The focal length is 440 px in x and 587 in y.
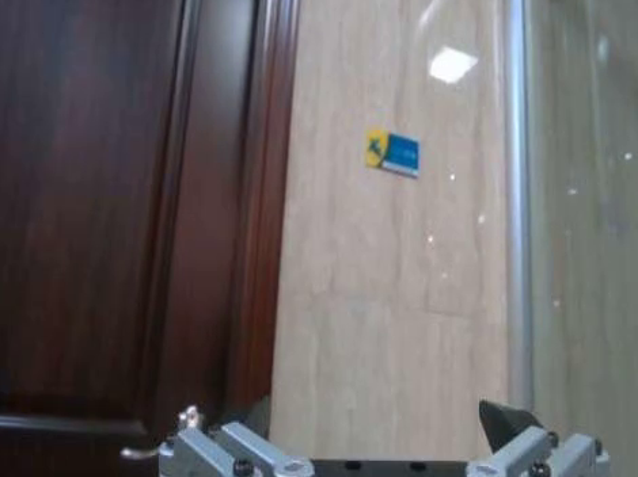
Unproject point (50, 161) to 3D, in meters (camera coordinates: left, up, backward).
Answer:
(0.464, 0.099, -0.809)

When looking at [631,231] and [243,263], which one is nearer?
[243,263]

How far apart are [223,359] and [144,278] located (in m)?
0.177

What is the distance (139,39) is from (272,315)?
489 millimetres

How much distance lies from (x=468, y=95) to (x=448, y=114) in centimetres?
6.9

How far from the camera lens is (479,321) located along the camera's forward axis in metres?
0.866

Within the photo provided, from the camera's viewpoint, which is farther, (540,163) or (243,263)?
(540,163)

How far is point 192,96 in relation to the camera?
0.898 meters

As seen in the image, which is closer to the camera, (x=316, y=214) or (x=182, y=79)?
(x=316, y=214)

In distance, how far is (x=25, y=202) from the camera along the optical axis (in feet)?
2.580

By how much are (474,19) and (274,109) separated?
51.7 centimetres

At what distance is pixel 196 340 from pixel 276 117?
338 millimetres

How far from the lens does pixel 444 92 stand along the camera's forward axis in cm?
94.8

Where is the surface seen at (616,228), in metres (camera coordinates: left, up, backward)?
(-0.726, 0.020, -1.016)

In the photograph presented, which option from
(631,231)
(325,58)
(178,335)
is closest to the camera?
(178,335)

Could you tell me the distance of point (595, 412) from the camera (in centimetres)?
89.7

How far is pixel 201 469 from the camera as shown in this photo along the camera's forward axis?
0.151 metres

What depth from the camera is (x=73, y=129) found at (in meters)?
0.830

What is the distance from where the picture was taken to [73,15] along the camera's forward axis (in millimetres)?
867

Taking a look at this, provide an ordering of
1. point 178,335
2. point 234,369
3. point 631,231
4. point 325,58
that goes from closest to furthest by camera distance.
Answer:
point 234,369, point 178,335, point 325,58, point 631,231

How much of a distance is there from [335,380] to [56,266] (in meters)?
0.497

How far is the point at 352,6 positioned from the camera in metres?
0.925

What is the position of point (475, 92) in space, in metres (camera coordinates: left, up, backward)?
(-0.352, 0.245, -0.971)
